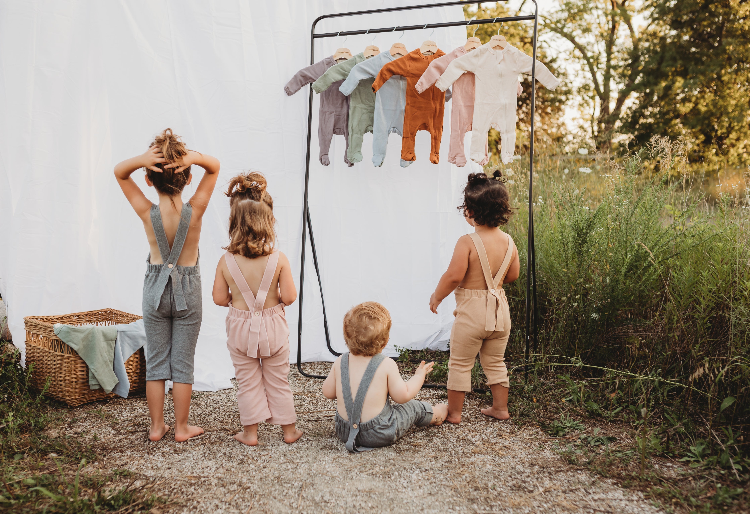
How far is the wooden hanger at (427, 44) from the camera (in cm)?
312.1
